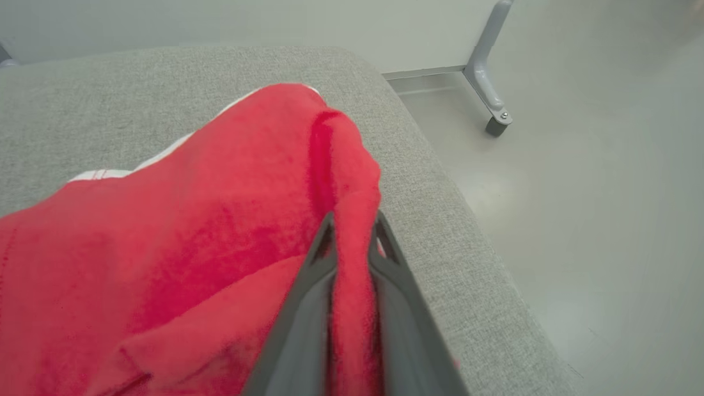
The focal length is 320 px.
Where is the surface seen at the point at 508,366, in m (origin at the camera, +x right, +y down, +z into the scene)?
(0.080, 0.087, 0.163)

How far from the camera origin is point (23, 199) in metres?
0.161

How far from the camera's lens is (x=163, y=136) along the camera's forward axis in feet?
0.664

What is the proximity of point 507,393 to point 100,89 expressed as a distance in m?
0.323

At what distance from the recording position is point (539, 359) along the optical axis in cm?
16.8

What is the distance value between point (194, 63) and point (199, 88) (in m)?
0.040

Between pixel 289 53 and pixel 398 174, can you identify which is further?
pixel 289 53

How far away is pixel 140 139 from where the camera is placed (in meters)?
0.198

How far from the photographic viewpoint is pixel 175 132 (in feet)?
0.679

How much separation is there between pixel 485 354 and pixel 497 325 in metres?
0.018

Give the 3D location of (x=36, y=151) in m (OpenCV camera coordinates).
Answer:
(-0.194, -0.028, 0.180)

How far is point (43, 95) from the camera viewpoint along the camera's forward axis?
210 mm

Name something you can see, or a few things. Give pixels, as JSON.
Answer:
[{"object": "garment", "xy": [188, 233]}, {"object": "metal leg", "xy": [486, 85]}]

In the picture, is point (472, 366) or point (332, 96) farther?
point (332, 96)

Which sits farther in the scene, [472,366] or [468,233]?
[468,233]

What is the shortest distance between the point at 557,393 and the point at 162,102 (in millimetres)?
302

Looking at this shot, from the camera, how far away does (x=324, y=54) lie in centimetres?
30.8

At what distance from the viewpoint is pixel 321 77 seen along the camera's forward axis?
0.279 m
